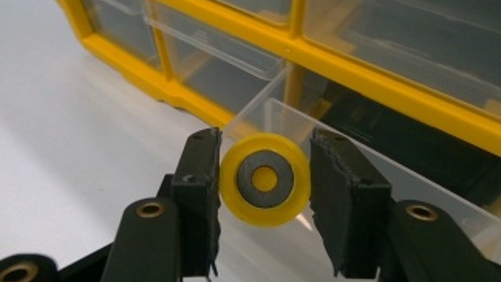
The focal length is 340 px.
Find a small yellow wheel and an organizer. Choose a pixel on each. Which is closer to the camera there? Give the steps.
Small yellow wheel: at (265, 186), depth ≈ 8.5 cm
Organizer: at (357, 41), depth ≈ 15.7 cm
Comparison: 8.5 < 15.7
Closer to the camera: small yellow wheel
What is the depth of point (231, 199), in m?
0.086
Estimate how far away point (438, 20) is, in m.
0.132
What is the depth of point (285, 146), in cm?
8.8
